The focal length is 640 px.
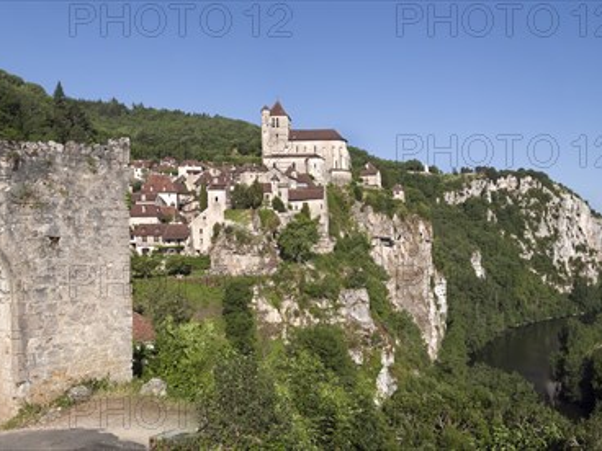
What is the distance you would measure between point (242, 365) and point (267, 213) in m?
57.8

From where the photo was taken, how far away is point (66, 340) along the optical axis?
11.2 metres

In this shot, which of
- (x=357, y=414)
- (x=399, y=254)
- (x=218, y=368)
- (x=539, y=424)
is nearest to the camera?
(x=218, y=368)

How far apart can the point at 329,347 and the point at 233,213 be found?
2084 centimetres

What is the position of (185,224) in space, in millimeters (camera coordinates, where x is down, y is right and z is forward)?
(-86, -12759, 69819)

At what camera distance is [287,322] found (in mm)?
56718

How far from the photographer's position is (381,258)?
7789 cm

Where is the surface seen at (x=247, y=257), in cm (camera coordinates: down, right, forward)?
(310, -519, 6190)

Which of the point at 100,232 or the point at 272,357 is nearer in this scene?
the point at 100,232

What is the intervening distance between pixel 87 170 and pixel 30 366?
371cm

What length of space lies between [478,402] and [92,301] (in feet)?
135

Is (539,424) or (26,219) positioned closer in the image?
(26,219)

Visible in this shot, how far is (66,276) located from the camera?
441 inches

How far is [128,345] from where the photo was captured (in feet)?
40.1

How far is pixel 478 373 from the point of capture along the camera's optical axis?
72.2m

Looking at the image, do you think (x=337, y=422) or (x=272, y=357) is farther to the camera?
(x=272, y=357)

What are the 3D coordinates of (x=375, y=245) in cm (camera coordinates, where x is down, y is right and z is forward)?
(245, 879, 7805)

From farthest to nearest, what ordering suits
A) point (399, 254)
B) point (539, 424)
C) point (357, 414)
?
point (399, 254)
point (539, 424)
point (357, 414)

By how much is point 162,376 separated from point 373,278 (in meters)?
59.9

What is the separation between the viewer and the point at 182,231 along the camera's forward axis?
219 feet

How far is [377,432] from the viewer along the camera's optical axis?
52.4 feet

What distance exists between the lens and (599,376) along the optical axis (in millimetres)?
66981

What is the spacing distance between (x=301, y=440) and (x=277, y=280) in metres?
50.1
